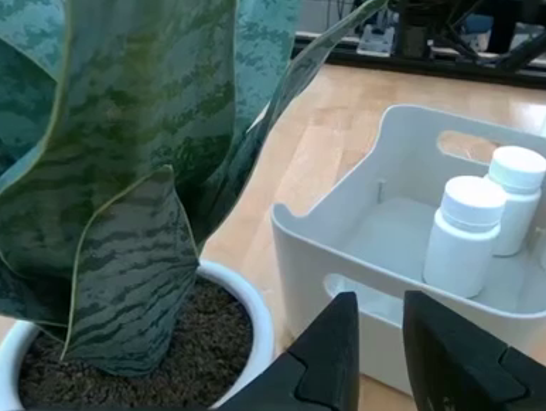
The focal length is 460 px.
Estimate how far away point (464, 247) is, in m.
0.265
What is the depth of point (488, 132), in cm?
33.2
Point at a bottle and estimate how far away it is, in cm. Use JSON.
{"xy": [467, 214], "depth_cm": 25.6}
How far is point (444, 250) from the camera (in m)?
0.273
